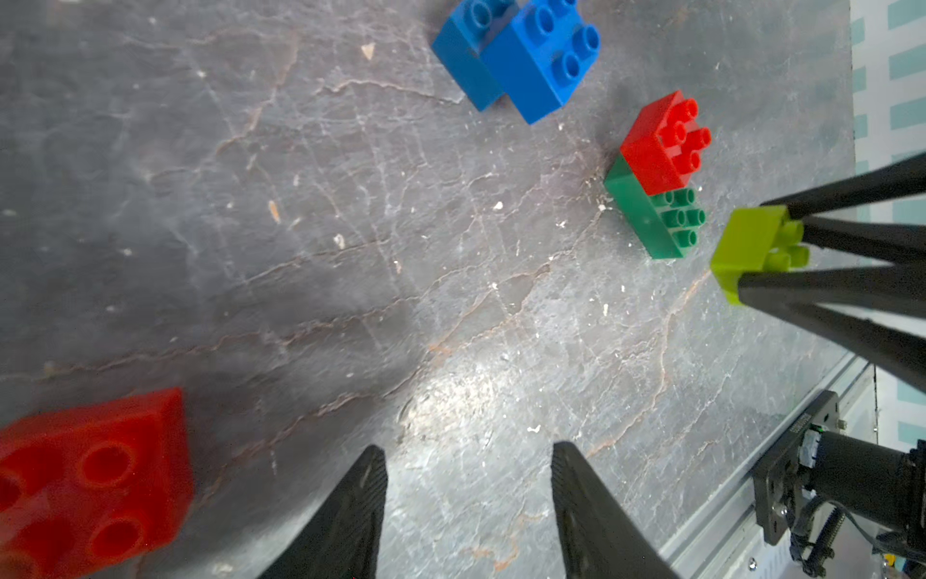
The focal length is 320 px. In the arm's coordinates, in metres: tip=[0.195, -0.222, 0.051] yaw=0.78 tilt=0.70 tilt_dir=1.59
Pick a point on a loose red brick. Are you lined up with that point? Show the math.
Loose red brick: pixel (95, 476)
Where the gripper would land if lowered vertically: (416, 416)
Error right in the picture: about -0.081 m
Error up in the picture: about 0.010 m, ignoring height (the point only appears below the landing spot because of the viewpoint)
Picture right, in the arm's axes = (cos(yaw), sin(yaw)) = (cos(0.78), sin(0.78)) = (0.711, 0.703)
Picture up, in the arm's axes = (-sin(yaw), cos(yaw)) = (-0.703, 0.711)
Move = error right * picture right + error up * picture up = -0.081 * (0.711, 0.703) + 0.010 * (-0.703, 0.711) = (-0.065, -0.050) m
Goal = tip + move = (0.195, -0.222) + (-0.065, -0.050) = (0.130, -0.272) m
Distance to move = sqrt((-0.065)^2 + (-0.050)^2) = 0.082 m
Lined up (within 0.02 m)? 0.082 >= 0.02, so no
